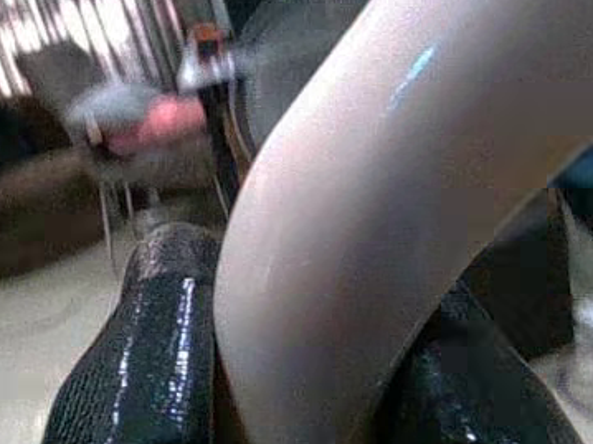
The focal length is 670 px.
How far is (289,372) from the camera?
64 mm

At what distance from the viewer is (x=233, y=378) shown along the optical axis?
0.066 metres

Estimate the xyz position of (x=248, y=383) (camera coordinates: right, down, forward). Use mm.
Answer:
(-5, 16, 66)

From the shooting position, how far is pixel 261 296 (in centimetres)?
6.3

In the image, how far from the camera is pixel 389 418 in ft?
0.227

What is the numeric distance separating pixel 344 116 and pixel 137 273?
33 mm

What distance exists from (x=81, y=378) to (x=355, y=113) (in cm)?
3.5

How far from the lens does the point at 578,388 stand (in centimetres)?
118.2

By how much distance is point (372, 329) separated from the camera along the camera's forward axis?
6.2 centimetres

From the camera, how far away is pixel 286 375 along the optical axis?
0.064 meters

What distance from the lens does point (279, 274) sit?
0.061 meters

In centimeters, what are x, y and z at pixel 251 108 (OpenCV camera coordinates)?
(-7.7, -19.1, 111.7)

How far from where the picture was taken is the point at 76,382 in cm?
6.1

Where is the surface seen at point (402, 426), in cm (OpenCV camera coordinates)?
(1.0, 2.0, 6.7)
